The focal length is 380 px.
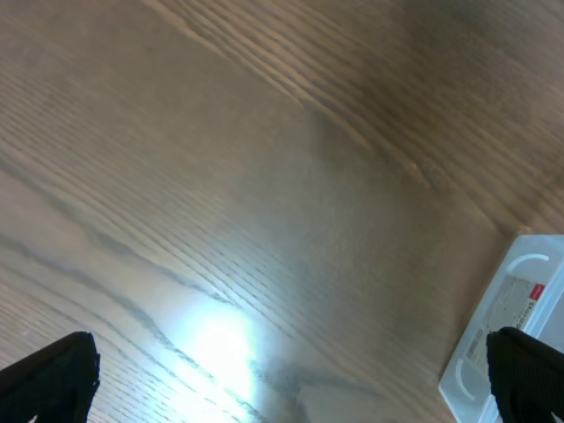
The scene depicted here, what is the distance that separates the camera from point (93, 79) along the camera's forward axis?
353 millimetres

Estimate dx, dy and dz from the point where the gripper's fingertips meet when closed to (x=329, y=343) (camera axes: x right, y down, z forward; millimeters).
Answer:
(38, 85, 247)

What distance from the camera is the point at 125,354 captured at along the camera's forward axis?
1.150ft

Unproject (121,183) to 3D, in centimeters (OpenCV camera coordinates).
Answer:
(-14.3, -2.5, 35.1)

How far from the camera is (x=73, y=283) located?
13.89 inches

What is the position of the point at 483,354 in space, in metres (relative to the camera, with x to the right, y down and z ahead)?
(0.164, 0.116, 0.298)

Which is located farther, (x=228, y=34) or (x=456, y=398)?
(x=228, y=34)

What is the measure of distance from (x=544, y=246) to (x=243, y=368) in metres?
0.274

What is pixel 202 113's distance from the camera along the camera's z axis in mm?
348

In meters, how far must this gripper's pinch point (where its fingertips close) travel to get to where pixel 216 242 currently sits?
0.260

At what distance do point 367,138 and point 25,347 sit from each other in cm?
36.1

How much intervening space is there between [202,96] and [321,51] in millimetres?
115

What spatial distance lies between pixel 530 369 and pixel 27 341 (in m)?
0.404

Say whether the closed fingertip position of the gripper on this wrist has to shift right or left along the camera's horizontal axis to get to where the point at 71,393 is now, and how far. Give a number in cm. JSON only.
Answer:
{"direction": "left", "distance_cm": 5.2}

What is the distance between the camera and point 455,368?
327mm

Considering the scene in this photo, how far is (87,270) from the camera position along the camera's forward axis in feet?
1.156

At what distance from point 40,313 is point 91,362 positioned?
0.314 m

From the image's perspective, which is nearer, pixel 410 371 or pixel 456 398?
pixel 456 398

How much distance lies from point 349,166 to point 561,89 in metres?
0.209

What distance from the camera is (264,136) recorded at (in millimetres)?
346

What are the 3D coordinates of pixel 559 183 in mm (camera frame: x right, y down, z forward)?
(256, -26, 334)

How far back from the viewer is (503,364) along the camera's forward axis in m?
0.086

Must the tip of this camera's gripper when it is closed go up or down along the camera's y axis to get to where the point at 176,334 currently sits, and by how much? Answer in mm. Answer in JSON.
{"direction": "down", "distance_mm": 76}

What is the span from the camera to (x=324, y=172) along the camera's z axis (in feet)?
1.126
